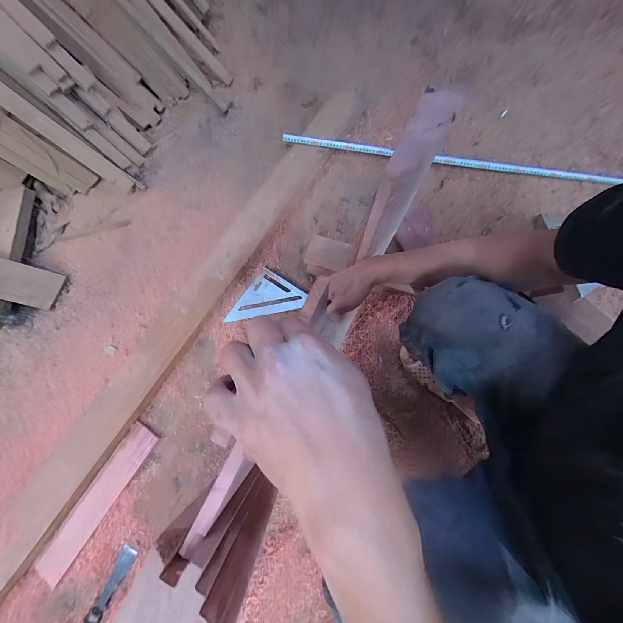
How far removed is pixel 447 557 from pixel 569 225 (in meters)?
0.386

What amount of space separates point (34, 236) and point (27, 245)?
0.043 m

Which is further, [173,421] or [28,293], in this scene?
[28,293]

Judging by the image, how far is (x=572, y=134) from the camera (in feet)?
2.634

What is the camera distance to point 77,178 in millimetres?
824

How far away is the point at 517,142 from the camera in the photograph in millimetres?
806

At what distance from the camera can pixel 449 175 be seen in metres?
0.777

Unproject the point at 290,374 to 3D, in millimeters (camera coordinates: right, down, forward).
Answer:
(-13, 37, 159)

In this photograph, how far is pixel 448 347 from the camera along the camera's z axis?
0.990 feet

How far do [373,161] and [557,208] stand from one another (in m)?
0.528

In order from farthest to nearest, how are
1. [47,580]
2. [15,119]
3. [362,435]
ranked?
[15,119] > [47,580] > [362,435]

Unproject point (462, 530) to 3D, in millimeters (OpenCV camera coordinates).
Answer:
(174, 252, 306)

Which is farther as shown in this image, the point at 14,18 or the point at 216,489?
the point at 14,18

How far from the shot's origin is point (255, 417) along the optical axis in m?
0.158

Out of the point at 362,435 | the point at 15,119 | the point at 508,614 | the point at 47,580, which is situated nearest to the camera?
the point at 362,435

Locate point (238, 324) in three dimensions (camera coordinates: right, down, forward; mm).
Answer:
(-193, 35, 703)

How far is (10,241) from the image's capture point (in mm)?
756

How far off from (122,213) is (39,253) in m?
0.261

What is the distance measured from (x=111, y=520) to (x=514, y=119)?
1.549 m

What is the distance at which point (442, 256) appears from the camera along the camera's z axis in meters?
0.387

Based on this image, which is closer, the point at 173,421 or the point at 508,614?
the point at 508,614

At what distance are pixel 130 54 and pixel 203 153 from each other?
0.379 meters

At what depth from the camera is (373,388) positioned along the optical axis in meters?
0.653
